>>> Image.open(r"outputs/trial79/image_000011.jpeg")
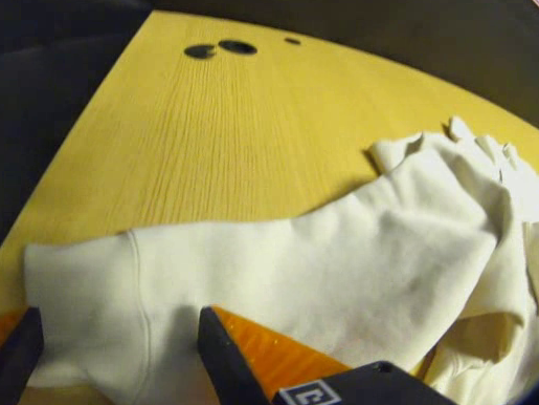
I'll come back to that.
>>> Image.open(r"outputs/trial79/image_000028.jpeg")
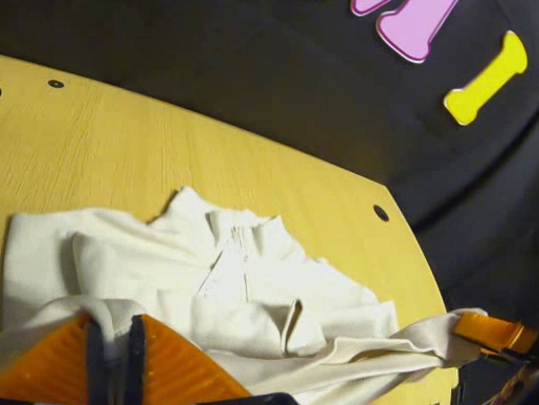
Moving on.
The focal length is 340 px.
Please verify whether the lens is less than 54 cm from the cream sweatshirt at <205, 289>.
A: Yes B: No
A
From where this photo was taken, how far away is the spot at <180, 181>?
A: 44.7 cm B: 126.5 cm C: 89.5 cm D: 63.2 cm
A
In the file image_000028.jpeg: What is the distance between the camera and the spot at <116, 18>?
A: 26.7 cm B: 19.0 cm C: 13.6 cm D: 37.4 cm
D
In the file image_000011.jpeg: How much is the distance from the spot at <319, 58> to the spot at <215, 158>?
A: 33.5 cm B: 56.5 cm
A
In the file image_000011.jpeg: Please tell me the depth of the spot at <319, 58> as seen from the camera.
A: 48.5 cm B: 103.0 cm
A
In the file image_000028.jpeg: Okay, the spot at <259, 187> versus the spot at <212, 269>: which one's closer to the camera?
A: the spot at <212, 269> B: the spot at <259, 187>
A
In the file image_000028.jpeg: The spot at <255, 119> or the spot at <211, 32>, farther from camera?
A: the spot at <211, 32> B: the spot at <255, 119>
B
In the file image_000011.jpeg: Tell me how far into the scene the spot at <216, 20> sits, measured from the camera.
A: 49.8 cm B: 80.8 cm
A
